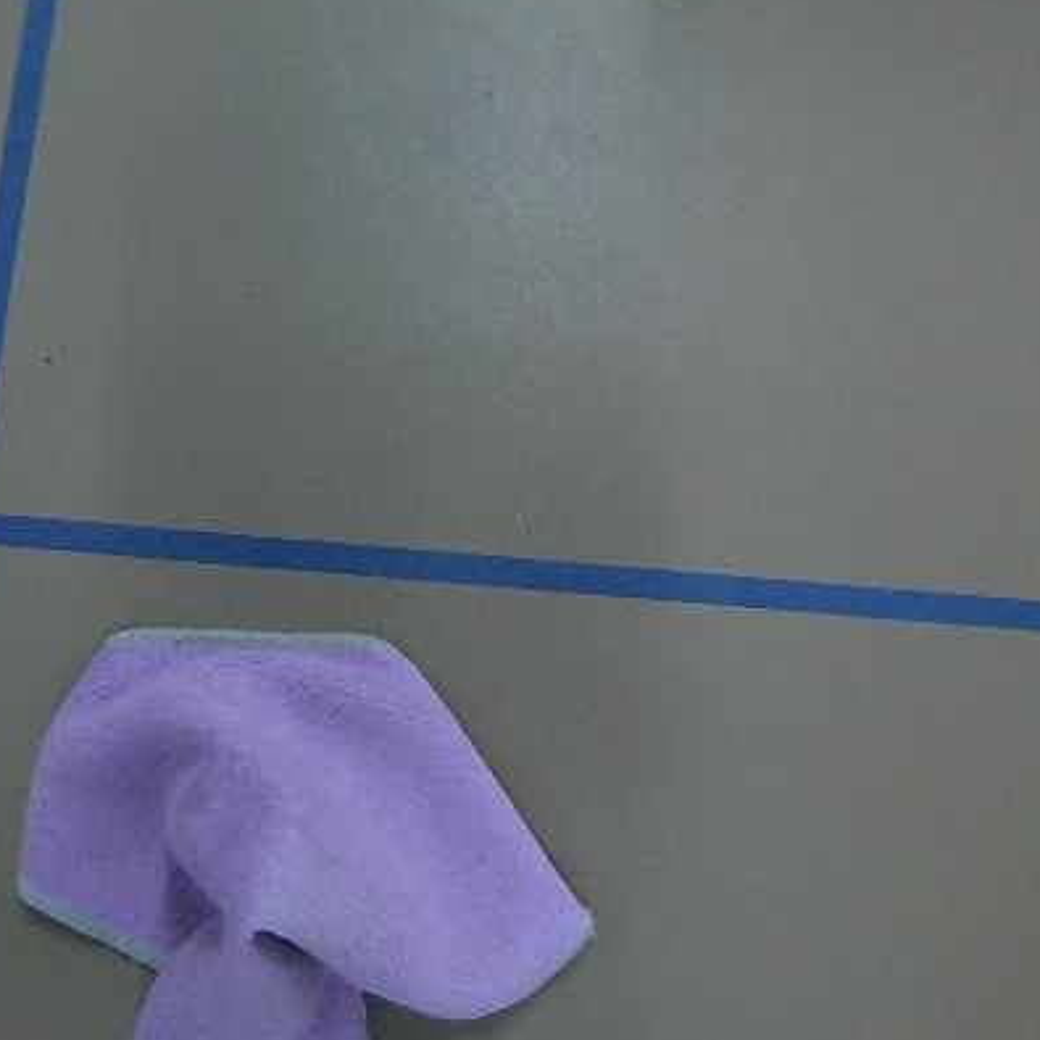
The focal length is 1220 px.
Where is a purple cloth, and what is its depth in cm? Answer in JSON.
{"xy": [264, 812], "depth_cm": 30.2}
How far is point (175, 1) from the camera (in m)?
0.418
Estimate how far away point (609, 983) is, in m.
0.376
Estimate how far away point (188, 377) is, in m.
0.399
